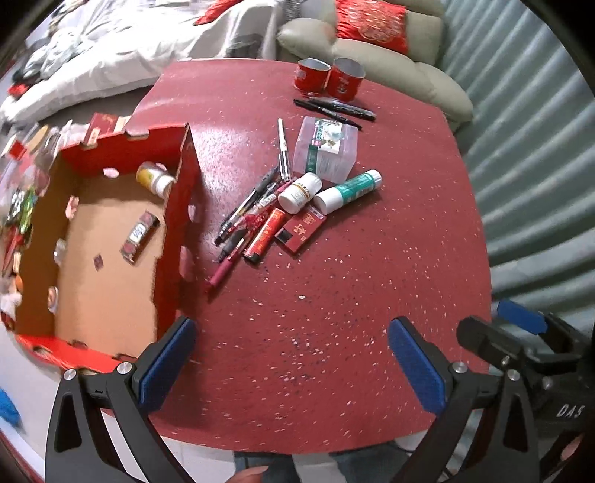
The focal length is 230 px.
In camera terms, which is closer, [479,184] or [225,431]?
[225,431]

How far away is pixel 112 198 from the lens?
265mm

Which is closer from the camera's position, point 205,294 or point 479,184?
point 205,294

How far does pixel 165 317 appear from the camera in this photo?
199 mm

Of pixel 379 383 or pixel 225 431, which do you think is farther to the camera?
pixel 379 383

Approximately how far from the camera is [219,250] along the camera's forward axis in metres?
0.276

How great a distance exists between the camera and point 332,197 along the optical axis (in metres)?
0.287

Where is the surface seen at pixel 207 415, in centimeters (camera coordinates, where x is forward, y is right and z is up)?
(21.6, -10.4, -20.0)

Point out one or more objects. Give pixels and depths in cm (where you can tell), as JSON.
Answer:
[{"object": "white pill bottle", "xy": [299, 192], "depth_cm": 27.8}, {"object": "clear plastic box", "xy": [326, 150]}, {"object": "small red pack", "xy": [139, 237], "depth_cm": 24.7}, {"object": "green-and-white tube", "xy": [349, 190], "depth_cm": 29.4}, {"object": "open red cardboard box", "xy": [111, 237], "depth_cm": 24.9}, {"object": "red cushion", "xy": [376, 22]}]

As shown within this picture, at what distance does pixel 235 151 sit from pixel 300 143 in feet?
0.371

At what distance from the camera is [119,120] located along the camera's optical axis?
1.608 ft

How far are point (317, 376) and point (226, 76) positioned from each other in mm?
578

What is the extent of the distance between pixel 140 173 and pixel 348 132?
0.952 ft

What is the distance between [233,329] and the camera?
9.96 inches

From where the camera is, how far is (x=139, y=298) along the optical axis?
237 millimetres

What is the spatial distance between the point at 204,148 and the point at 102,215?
193mm

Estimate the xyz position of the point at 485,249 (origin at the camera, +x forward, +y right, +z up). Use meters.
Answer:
(0.354, 0.405, 0.010)

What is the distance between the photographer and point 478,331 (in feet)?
0.294
